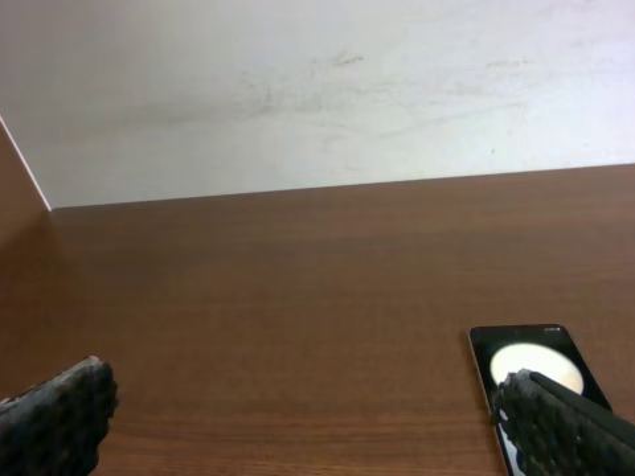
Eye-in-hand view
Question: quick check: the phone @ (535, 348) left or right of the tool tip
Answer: Right

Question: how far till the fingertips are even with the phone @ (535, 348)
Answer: Approx. 175 mm

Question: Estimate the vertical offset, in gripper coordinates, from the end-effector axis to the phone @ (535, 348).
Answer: Down by 137 mm

